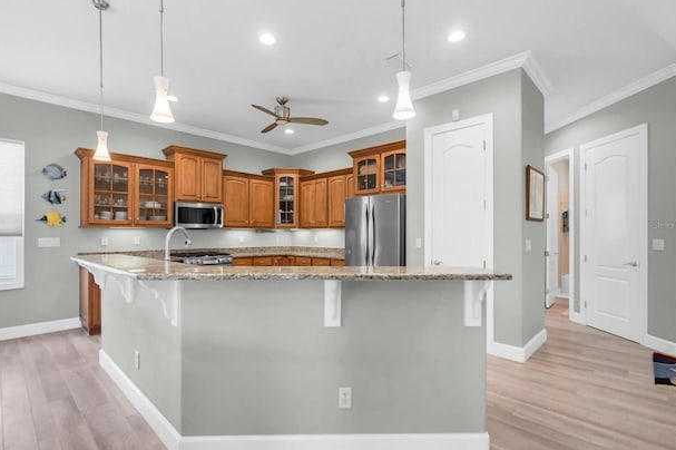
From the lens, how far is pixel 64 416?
2370 millimetres

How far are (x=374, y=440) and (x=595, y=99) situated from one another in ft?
15.7

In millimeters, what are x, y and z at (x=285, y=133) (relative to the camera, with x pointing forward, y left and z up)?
(5925, 881, 1545)

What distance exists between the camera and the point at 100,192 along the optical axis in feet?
14.6

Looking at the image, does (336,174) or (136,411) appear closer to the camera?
(136,411)

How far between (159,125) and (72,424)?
165 inches

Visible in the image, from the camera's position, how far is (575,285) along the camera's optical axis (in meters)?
4.93

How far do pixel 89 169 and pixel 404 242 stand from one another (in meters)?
3.96

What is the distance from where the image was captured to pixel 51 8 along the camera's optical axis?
2665 mm

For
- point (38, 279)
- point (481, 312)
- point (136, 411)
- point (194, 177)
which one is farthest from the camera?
point (194, 177)

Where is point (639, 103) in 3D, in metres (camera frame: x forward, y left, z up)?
(3.94, -3.36, 1.36)

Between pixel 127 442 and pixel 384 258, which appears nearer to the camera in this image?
pixel 127 442

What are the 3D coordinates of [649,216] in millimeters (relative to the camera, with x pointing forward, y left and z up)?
(3862, -3400, 91)

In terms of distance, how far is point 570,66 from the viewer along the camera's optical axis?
3541mm

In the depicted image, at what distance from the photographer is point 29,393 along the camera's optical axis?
2.70 metres

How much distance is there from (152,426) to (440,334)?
187 cm

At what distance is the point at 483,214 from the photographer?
141 inches

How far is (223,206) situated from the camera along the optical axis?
566 centimetres

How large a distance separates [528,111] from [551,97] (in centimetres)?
113

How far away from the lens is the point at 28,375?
119 inches

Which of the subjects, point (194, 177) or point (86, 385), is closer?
point (86, 385)

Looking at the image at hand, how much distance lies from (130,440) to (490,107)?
3.97 metres

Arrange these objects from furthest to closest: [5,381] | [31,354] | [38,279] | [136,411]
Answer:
[38,279]
[31,354]
[5,381]
[136,411]
